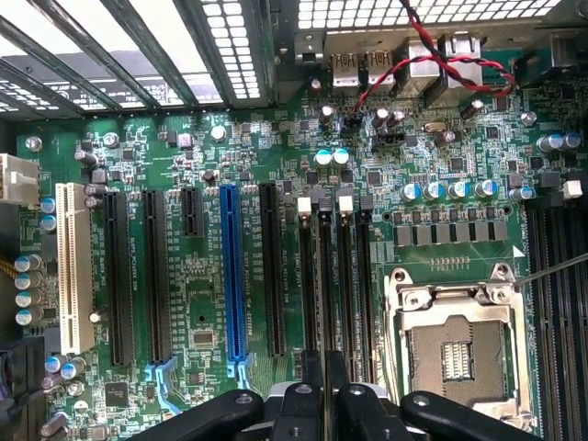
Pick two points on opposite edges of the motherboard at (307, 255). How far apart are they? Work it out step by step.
True span ≈ 26.2 cm
Edges: (40, 259), (528, 252)
Span in the image = √((528 - 40)² + (259 - 252)²) = 488 px
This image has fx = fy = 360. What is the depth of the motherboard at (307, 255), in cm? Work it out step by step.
Distance from the camera = focal length · true span / span in the image = 360 · 26.2 / 488 = 19.3 cm
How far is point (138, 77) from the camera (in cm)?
15.7
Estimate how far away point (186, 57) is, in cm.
14.2
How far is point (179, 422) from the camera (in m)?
0.083
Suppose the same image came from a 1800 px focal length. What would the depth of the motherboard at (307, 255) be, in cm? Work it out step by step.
Distance from the camera = focal length · true span / span in the image = 1800 · 26.2 / 488 = 96.6 cm
